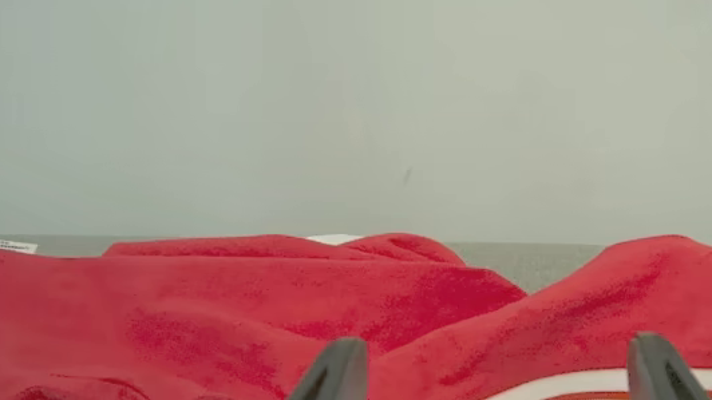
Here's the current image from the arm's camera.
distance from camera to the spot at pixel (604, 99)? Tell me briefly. It's roughly 0.608 metres from the lens.
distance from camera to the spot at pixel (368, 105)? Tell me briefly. It's roughly 0.671 metres from the lens.
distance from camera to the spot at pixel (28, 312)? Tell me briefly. It's roughly 0.348 metres from the lens.
